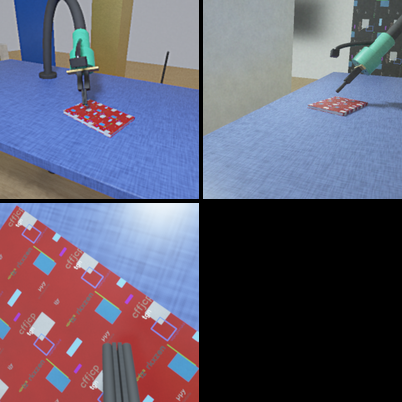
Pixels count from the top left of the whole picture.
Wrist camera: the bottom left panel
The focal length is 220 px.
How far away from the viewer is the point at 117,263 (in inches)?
6.14

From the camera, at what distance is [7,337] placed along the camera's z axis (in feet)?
0.517

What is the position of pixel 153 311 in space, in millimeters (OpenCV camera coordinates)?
(34, 6, 139)

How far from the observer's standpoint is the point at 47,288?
154 mm

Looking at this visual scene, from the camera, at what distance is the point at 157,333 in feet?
0.452

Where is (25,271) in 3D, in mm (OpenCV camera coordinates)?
(-53, -23, 159)

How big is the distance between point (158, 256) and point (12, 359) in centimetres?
12.5

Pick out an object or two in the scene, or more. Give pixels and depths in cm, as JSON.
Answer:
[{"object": "book", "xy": [65, 323], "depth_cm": 15.0}]

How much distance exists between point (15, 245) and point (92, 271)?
0.207 feet

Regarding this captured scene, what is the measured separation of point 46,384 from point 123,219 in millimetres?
127

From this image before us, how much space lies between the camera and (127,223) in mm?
157

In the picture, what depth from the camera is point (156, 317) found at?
139 millimetres

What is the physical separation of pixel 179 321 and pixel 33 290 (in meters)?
0.100

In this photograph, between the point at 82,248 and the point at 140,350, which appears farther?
the point at 82,248

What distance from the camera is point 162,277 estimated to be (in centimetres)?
14.9

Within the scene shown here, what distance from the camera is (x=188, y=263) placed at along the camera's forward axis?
0.481ft

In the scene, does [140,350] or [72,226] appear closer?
[140,350]
